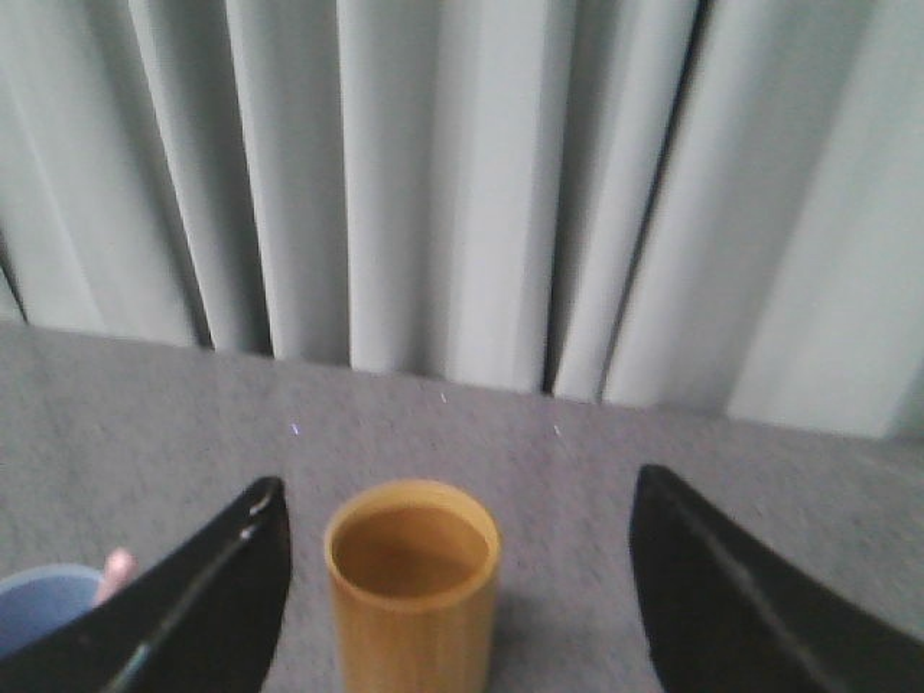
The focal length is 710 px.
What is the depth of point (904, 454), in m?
0.590
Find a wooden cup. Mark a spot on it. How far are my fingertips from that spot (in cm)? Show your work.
Where the fingertips would meet: pixel (475, 524), depth ≈ 11.7 cm
Wooden cup: pixel (412, 547), depth ≈ 36.2 cm
Ahead = object depth − fingertip depth = 36.2 − 11.7 = 24.5 cm
Right of the fingertips ≈ -2.6 cm
Down from the fingertips ≈ 7.9 cm
Total distance = √(ahead² + right² + down²) = √(24.5² + (-2.6)² + 7.9²) = 25.9 cm
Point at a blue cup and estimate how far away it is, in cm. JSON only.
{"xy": [44, 598], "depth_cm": 34.9}
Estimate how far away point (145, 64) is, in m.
0.564
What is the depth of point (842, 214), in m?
0.547
